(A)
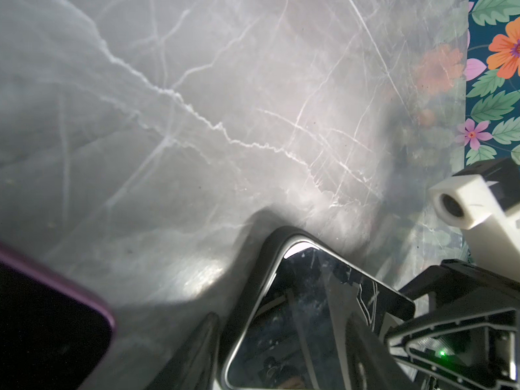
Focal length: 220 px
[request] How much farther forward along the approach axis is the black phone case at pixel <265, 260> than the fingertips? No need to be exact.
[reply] 2 cm
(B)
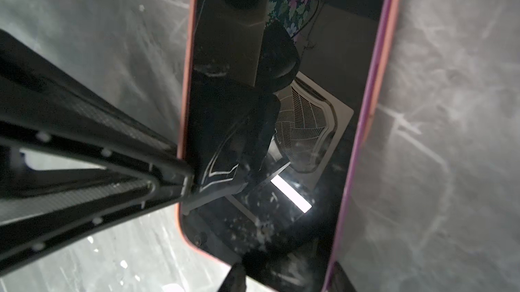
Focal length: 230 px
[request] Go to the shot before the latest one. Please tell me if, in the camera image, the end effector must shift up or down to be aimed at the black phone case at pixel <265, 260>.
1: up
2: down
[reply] 1: up
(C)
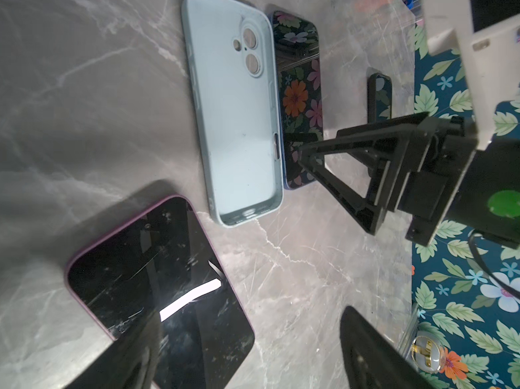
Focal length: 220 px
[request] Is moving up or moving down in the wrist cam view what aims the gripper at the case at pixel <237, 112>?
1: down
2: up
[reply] 2: up
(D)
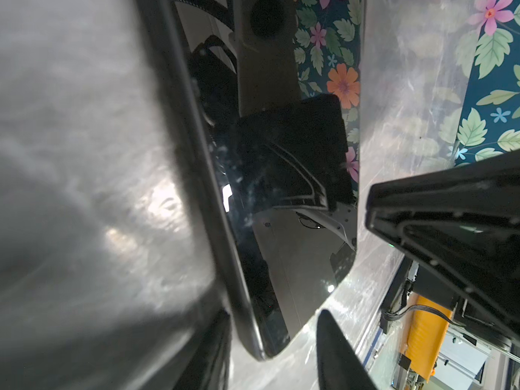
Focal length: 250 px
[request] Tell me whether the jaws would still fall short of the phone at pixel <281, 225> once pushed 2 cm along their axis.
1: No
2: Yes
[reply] 1: No
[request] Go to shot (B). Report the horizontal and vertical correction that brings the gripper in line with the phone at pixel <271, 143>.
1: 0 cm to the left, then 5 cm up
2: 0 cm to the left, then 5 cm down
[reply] 1: 0 cm to the left, then 5 cm up
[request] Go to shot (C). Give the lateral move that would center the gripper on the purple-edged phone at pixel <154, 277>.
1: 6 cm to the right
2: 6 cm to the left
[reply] 2: 6 cm to the left
